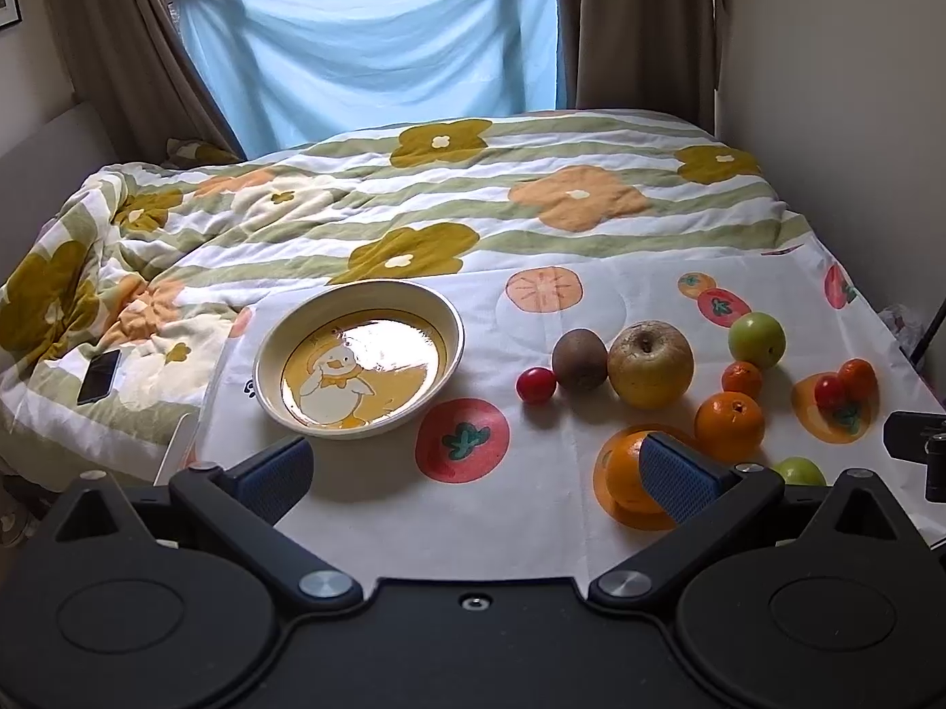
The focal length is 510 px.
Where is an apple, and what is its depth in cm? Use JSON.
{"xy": [652, 366], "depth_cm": 37.2}
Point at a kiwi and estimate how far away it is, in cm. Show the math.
Pixel: (580, 359)
Endpoints: (580, 329), (580, 392)
Apparent size = 392 - 329 = 63 px
Actual size ≈ 5.6 cm
Depth = focal length × actual size / apparent size = 510 × 5.6 / 63 = 45.3 cm
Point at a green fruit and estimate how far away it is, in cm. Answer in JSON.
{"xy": [757, 340], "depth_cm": 39.8}
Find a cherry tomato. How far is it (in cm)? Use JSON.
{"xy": [535, 387], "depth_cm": 41.5}
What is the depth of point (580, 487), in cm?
36.0
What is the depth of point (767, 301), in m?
0.490
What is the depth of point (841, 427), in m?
0.357
